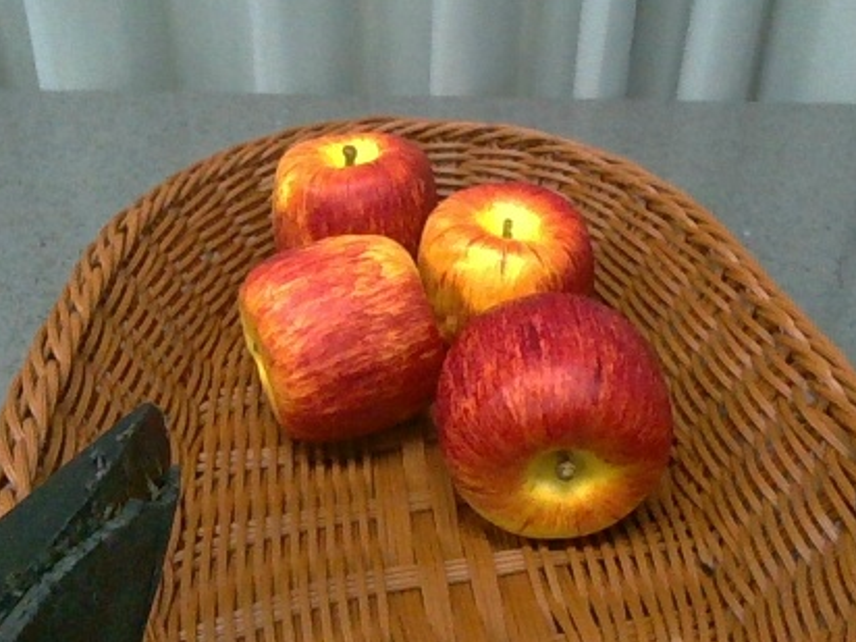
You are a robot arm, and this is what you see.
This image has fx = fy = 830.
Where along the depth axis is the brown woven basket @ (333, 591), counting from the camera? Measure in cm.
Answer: I'd estimate 24.0 centimeters.
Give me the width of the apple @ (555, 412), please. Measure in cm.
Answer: Just about 6.5 centimeters.
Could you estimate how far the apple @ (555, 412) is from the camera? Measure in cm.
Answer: 22.0 centimeters or so.
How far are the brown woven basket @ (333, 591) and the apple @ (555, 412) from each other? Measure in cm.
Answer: They're about 8.5 centimeters apart.
